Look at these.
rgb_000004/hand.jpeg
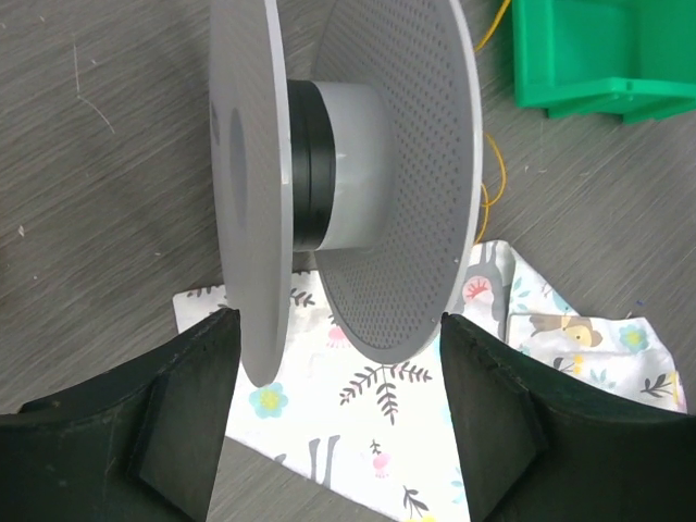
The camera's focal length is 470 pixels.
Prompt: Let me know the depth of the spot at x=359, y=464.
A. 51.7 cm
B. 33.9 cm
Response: B.

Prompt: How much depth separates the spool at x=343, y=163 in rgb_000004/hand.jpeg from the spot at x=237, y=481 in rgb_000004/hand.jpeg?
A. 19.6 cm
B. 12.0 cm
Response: B.

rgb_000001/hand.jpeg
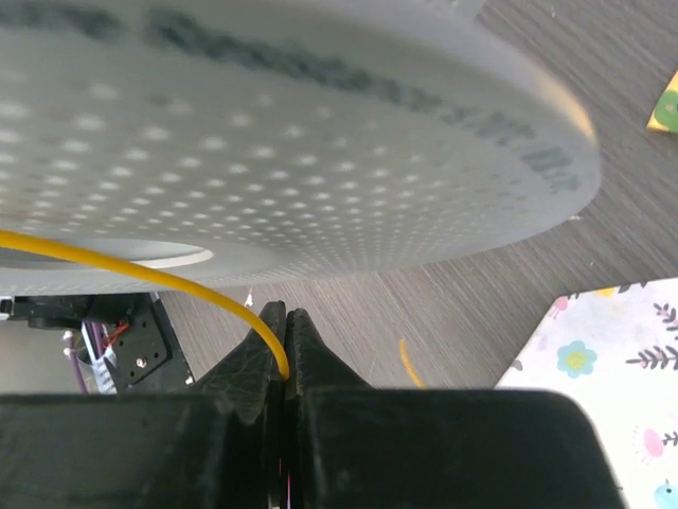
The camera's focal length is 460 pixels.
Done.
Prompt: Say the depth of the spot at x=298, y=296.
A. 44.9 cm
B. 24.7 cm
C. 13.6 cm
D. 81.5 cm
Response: A.

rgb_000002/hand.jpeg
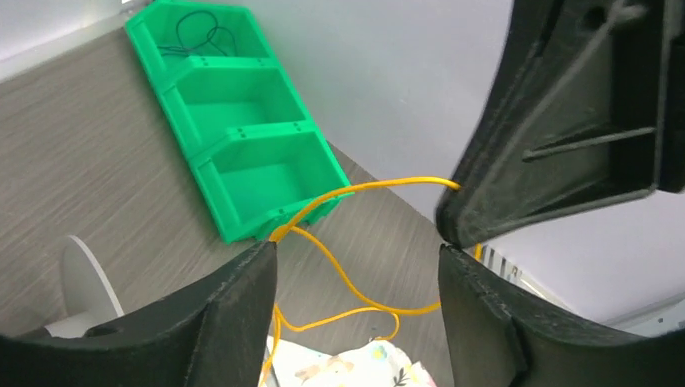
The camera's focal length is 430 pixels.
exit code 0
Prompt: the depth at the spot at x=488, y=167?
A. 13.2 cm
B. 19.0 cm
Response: A.

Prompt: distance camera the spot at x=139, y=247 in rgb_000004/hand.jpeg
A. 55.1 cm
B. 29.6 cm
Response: B.

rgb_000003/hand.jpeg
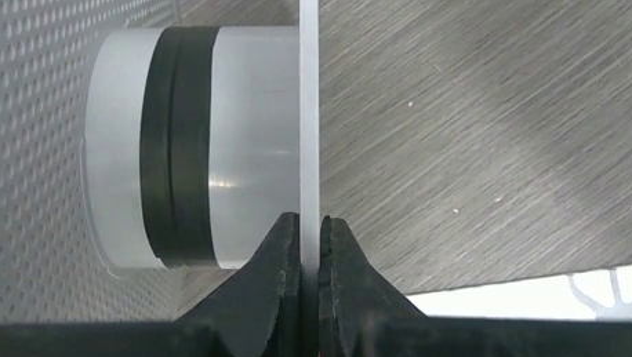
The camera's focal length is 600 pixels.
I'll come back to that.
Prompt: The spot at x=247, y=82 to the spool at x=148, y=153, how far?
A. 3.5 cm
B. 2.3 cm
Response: A.

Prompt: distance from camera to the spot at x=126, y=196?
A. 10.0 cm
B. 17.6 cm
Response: B.

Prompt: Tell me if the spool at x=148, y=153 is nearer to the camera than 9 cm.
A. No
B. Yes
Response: A.

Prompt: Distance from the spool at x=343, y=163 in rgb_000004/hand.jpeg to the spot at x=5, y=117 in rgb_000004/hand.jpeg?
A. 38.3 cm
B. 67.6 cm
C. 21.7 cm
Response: C.

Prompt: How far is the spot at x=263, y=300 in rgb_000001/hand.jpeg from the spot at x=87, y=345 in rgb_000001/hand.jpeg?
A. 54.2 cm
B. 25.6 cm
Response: B.

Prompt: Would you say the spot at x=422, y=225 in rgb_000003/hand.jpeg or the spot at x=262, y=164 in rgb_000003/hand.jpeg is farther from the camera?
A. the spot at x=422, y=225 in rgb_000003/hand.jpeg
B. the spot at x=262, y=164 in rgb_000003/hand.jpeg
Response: A.

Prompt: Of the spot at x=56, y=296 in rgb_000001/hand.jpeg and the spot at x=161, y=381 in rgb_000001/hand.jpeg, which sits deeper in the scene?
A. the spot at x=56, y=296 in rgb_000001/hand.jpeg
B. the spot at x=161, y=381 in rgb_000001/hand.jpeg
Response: B.

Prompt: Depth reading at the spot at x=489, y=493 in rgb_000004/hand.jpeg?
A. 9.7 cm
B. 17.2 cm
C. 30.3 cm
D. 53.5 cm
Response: A.

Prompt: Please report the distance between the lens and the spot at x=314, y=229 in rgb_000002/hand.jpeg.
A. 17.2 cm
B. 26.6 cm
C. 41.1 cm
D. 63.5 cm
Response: D.

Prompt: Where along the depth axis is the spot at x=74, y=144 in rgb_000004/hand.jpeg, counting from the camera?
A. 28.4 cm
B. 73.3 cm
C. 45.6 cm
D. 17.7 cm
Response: A.

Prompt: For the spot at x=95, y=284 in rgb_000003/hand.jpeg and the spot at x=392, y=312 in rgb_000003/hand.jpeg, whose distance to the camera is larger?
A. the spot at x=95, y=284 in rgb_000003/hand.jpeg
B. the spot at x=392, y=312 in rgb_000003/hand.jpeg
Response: A.

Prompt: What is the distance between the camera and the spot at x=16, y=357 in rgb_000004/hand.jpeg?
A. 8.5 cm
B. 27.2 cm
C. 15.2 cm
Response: B.

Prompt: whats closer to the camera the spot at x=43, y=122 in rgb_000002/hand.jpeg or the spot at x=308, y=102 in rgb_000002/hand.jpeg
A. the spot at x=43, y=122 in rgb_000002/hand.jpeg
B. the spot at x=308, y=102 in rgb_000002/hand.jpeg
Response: A.

